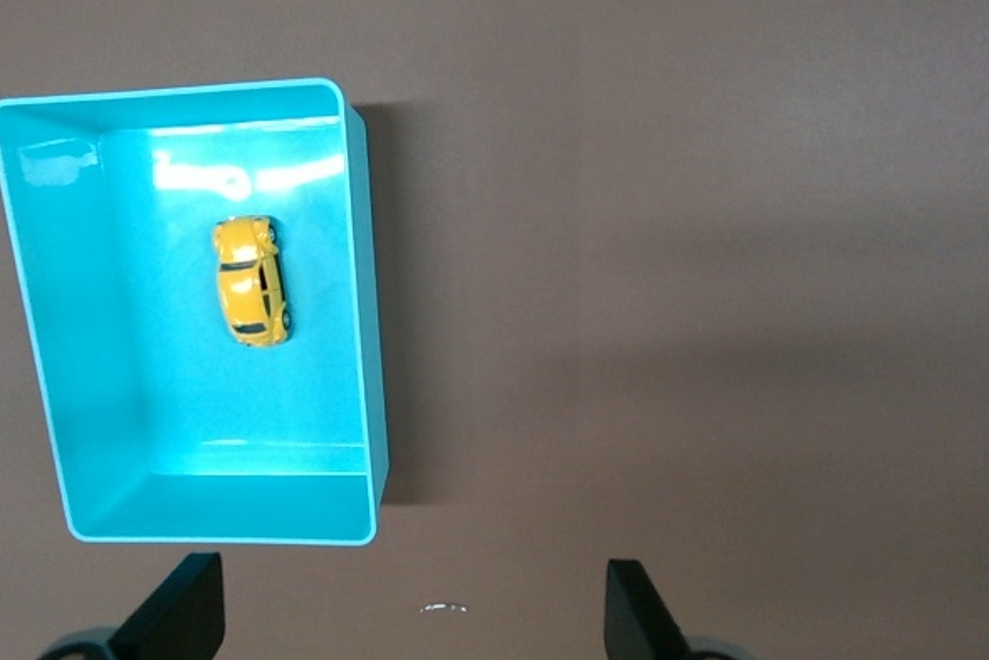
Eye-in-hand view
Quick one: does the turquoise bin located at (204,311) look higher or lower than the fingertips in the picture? higher
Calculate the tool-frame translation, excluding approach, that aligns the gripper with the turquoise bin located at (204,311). left by 20.3 centimetres / up by 6.1 centimetres
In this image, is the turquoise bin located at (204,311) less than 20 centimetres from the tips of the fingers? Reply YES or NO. NO
